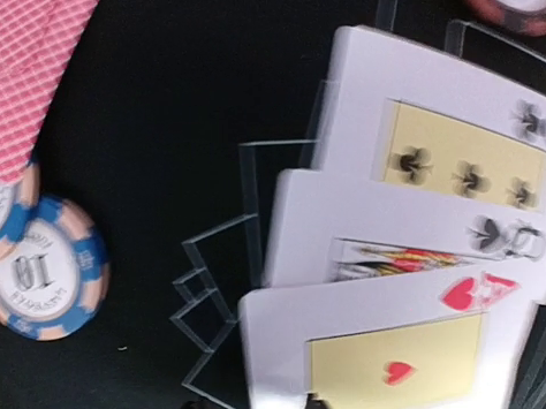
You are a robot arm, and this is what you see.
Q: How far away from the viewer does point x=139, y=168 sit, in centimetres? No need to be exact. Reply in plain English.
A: Close to 9 cm.
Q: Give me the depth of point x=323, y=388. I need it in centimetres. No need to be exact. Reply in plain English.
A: Looks like 11 cm.
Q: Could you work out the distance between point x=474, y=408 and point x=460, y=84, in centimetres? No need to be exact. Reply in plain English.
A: Best guess: 10 cm.
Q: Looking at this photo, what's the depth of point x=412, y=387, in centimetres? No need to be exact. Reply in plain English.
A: 11 cm, roughly.
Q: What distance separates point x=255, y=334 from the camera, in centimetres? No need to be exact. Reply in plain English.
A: Approximately 10 cm.
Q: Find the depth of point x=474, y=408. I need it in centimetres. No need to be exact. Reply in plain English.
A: 11 cm.
